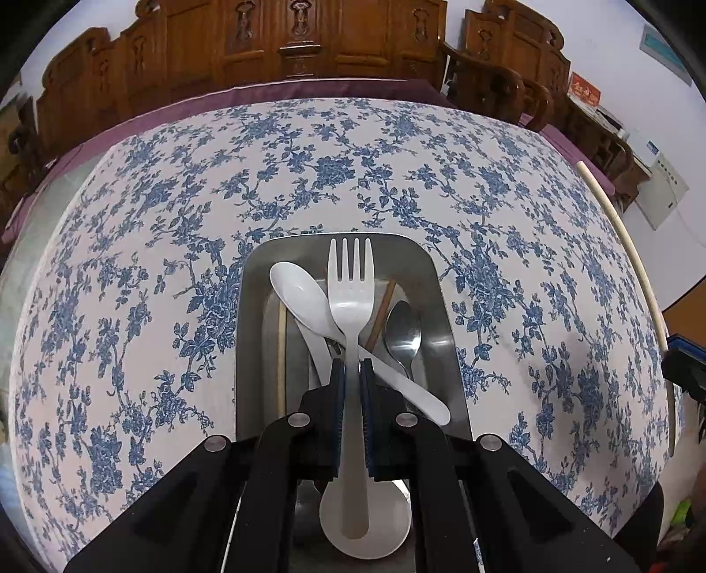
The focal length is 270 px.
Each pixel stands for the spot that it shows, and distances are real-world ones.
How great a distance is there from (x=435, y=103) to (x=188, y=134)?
811mm

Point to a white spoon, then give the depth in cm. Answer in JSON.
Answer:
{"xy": [305, 300], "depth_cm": 18.4}

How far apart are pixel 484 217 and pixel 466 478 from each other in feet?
0.962

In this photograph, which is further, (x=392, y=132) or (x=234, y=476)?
(x=392, y=132)

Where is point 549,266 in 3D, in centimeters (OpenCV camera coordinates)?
(23.3, -3.9, 25.9)

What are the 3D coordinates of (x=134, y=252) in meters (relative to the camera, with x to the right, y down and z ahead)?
(-0.234, -0.051, 0.219)

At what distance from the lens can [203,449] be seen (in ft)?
0.202

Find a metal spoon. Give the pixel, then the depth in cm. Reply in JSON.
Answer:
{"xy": [403, 331], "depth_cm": 19.2}

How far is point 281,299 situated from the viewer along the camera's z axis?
18.6 cm

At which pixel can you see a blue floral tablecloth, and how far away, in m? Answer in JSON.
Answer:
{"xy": [177, 221], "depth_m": 0.245}

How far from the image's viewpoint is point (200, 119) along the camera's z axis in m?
0.370

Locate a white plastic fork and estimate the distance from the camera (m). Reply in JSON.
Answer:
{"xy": [351, 282], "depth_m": 0.153}

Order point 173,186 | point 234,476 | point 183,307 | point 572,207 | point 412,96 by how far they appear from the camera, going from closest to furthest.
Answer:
point 234,476 → point 183,307 → point 173,186 → point 572,207 → point 412,96

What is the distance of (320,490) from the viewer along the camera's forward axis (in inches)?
5.50

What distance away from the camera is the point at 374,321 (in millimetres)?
205

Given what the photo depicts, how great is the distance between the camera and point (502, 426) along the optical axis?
6.82 inches

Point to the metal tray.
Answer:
[432, 317]

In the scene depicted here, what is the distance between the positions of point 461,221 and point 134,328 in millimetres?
344

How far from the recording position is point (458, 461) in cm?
6.3

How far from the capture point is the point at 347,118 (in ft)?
1.225

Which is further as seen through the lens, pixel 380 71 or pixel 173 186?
pixel 380 71

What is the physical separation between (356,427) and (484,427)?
121mm

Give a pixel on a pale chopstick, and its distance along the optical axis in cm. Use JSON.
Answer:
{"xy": [281, 353], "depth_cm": 18.8}
